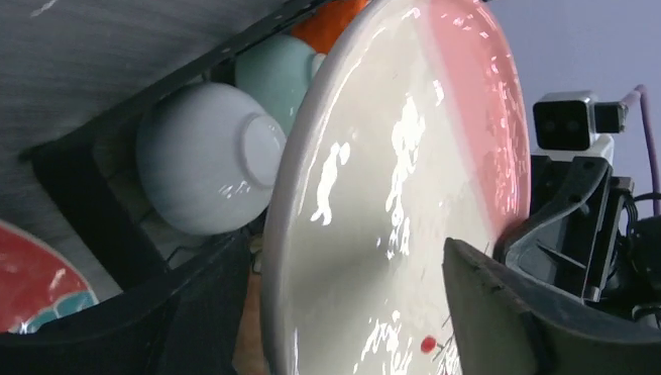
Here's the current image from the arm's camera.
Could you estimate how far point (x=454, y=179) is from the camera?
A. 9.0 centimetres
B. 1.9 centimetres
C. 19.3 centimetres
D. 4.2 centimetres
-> C
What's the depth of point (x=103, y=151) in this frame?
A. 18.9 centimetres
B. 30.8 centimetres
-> B
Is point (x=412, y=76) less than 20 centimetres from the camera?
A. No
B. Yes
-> B
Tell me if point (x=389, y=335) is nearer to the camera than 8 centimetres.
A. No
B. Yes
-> A
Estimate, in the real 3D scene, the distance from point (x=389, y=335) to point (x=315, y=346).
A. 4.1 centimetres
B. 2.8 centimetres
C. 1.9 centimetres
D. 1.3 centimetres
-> A
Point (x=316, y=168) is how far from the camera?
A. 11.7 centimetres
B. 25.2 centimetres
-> A
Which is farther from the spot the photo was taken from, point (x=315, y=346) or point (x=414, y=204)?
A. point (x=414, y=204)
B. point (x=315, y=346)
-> A
